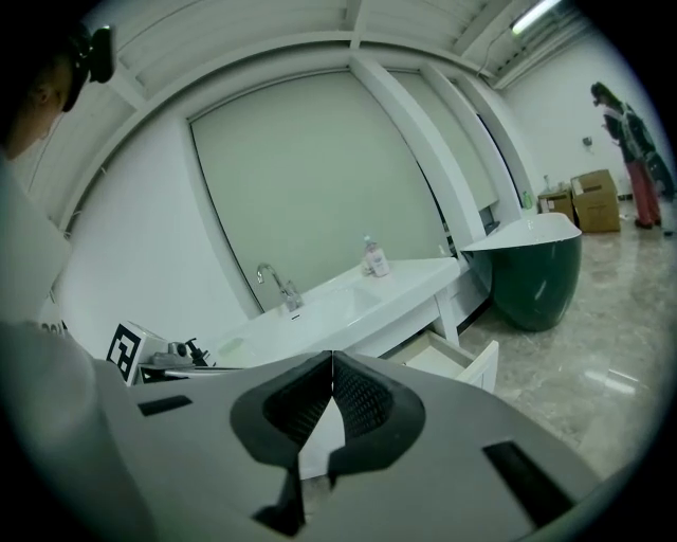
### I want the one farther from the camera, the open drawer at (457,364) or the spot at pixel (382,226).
the spot at pixel (382,226)

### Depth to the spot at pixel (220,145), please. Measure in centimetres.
80.8 cm

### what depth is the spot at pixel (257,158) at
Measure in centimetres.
87.0 cm

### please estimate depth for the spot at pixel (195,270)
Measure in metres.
0.670 m

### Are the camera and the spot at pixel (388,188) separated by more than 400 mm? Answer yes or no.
yes

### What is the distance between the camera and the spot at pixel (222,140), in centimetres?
80.6 cm

